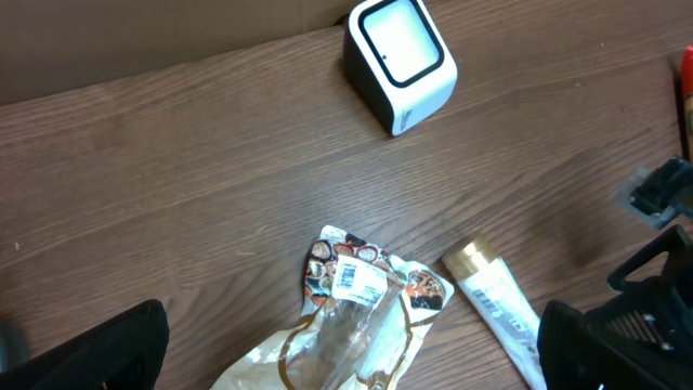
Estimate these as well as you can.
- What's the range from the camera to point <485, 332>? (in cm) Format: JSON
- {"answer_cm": 35.5}
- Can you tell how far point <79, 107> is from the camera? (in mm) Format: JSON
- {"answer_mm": 383}
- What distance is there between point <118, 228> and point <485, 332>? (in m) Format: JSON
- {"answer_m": 0.386}
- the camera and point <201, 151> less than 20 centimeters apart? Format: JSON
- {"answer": false}
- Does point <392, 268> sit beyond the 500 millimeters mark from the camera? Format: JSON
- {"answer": false}
